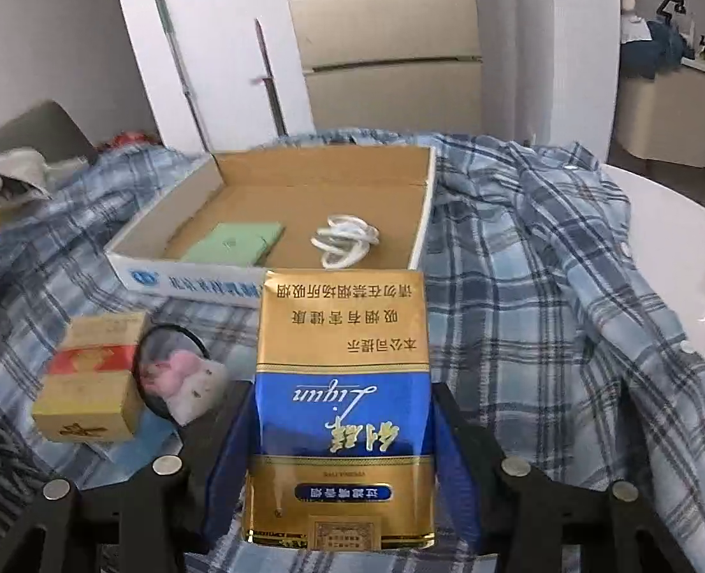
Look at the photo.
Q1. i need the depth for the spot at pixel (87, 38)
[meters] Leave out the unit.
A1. 2.178

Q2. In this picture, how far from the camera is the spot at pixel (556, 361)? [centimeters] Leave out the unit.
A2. 20.0

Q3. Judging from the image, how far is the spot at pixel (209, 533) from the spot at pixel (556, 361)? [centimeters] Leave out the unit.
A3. 20.0

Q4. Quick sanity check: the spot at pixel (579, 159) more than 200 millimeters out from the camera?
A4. Yes

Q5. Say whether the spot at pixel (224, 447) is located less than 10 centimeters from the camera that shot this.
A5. Yes

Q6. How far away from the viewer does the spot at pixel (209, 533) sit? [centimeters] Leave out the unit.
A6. 6.2

